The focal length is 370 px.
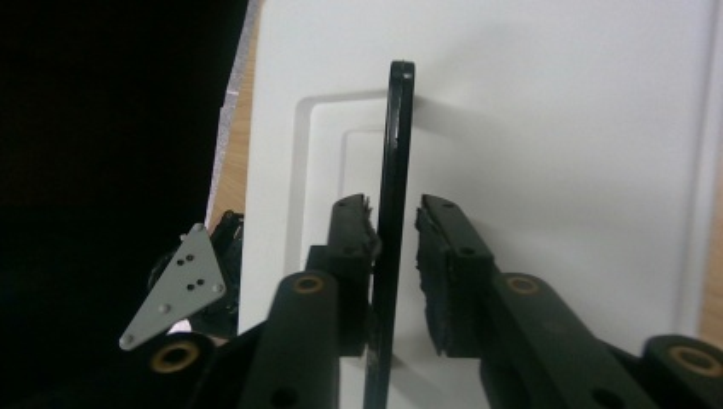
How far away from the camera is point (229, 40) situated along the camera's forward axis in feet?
3.61

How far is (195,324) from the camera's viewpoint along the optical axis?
274 mm

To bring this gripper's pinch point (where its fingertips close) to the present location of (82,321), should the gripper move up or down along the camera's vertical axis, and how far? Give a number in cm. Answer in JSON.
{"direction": "down", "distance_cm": 30.1}

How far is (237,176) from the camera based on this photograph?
42.3cm

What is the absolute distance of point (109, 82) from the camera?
875 mm

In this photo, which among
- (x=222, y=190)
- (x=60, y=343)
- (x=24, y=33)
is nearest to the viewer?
(x=222, y=190)

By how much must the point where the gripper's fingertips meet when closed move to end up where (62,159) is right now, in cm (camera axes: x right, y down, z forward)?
(-69.1, -10.9, 72.7)

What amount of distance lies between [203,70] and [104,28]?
0.855ft

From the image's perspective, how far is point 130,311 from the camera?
1.07m

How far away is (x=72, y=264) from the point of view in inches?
35.76

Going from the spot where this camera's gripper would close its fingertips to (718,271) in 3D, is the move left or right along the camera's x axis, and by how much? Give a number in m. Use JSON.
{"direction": "right", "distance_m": 0.170}

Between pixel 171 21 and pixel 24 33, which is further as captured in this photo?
pixel 171 21

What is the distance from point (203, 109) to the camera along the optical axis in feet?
3.59

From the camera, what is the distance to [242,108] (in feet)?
1.36

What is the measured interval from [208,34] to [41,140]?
495 millimetres

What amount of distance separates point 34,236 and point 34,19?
0.46 meters

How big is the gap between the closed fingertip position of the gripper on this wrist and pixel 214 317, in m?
0.22

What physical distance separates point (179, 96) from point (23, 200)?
433mm

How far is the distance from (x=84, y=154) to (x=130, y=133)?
0.11 meters

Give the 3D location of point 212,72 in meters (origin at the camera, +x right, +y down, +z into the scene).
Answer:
(-0.438, -0.389, 1.090)

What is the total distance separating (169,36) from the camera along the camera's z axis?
0.96 m

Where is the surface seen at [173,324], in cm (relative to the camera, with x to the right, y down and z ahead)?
(-12.3, 7.9, 24.1)

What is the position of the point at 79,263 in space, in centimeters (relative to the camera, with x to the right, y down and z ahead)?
(-70.5, 14.9, 92.1)

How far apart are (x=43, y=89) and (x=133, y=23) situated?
251 millimetres

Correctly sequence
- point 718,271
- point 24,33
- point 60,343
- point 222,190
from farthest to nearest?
point 60,343 → point 24,33 → point 222,190 → point 718,271

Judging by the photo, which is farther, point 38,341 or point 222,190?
point 38,341

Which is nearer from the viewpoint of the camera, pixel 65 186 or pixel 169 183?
pixel 65 186
